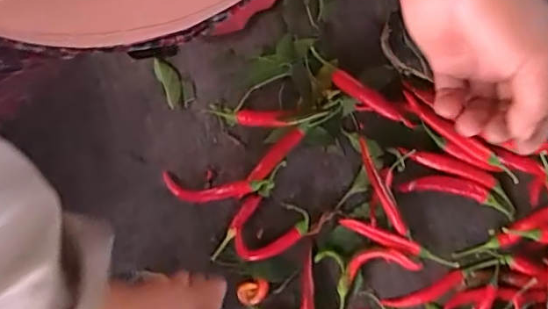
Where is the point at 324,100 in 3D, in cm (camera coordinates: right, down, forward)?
(6.4, -6.7, 63.0)

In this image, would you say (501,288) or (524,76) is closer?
(524,76)

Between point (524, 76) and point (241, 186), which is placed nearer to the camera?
point (524, 76)

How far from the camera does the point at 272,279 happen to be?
638 mm

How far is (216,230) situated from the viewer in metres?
0.667

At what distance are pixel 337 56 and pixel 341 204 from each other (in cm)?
18.3

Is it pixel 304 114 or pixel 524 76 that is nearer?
pixel 524 76

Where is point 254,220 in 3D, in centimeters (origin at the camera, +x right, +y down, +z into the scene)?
(-2.0, 7.9, 66.0)

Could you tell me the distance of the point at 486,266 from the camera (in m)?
0.603

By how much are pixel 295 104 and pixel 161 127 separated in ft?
0.568

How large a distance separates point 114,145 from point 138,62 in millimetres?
107

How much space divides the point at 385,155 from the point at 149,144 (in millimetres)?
295

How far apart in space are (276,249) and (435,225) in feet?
0.643

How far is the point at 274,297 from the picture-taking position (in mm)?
650

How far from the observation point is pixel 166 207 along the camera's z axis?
2.234ft

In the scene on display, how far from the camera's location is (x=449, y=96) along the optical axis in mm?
331

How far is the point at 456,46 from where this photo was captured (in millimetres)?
307

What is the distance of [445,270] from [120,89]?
1.508 ft

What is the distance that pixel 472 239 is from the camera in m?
0.616

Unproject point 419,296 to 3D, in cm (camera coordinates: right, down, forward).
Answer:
(17.8, 16.9, 62.4)

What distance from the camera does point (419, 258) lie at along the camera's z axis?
0.618 meters
